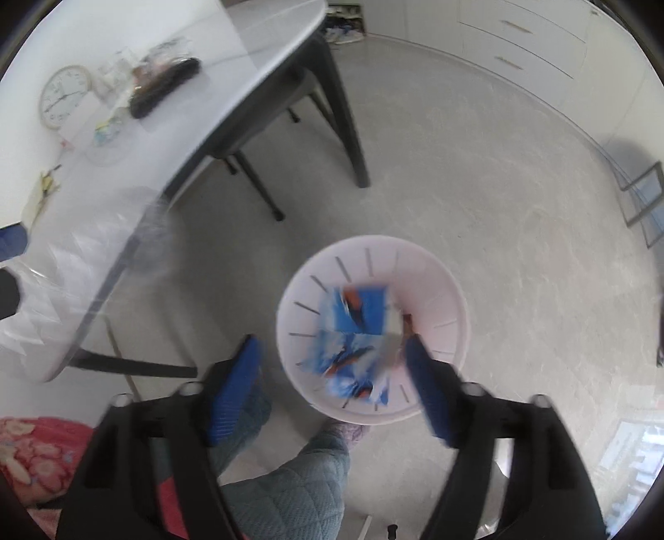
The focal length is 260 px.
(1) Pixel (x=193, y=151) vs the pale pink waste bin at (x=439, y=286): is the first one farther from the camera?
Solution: No.
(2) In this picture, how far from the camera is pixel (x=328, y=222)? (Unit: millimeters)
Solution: 957 mm.
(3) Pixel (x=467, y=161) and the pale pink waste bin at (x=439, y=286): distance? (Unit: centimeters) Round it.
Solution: 89 cm.
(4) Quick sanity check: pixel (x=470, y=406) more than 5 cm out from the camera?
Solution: Yes.
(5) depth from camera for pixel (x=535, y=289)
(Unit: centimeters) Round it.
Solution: 72 cm.
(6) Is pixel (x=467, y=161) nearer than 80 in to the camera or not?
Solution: Yes.
